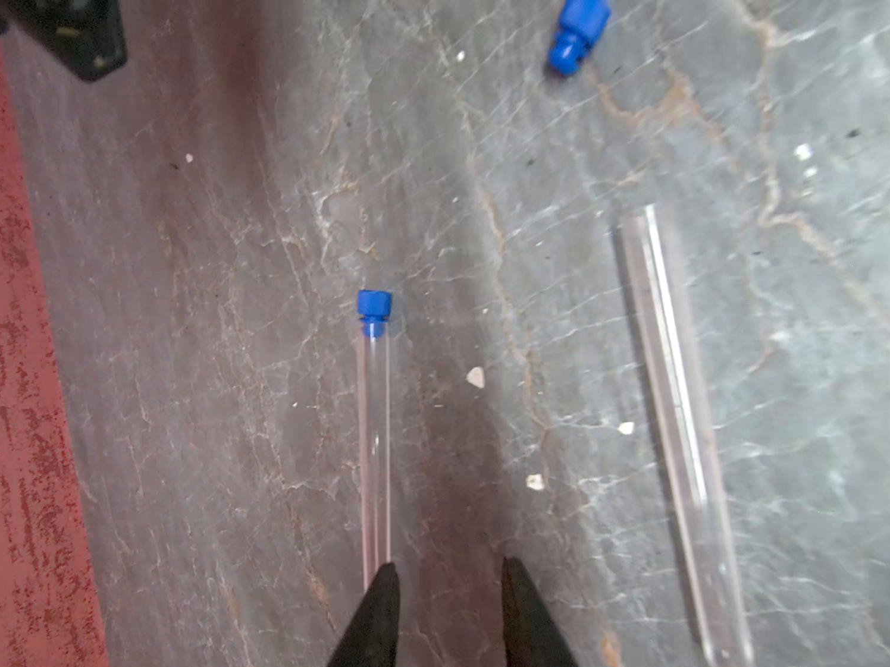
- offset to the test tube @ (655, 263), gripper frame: 7.1 cm to the right, 5.1 cm up and 7.6 cm forward.
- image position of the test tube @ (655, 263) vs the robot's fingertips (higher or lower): Higher.
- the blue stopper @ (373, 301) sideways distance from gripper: 3.7 cm to the left.
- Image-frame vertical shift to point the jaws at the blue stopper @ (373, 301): Up.
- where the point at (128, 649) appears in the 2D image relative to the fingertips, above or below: Below.
